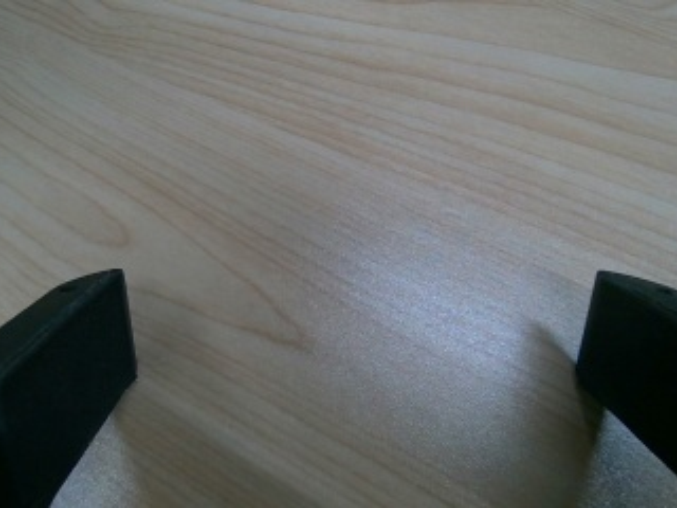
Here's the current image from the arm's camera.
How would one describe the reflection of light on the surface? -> A soft, diffuse glare.
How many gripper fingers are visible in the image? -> Two gripper fingers are visible.
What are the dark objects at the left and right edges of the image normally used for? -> They are normally used for gripping and holding objects.
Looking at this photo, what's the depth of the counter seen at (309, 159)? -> ~119 mm
